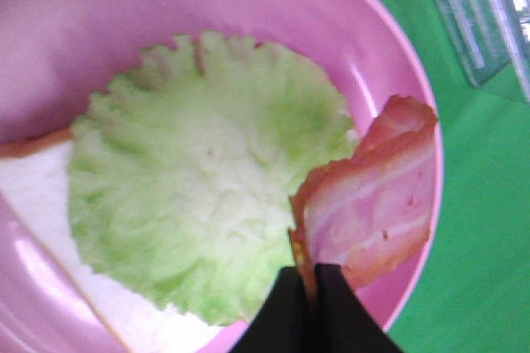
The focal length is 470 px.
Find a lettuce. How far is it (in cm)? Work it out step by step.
Location: (197, 143)
Edges: (130, 287), (263, 43)
Size in pixels = sqrt((263 - 130)^2 + (287 - 43)^2) = 278 px
Actual size: about 10.5 cm
Distance from the camera = focal length * actual size / size in pixels = 470 * 10.5 / 278 = 17.8 cm
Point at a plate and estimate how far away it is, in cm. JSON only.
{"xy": [75, 22], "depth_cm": 16.6}
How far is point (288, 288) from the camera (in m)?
0.10
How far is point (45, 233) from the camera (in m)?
0.16
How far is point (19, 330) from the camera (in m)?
0.18
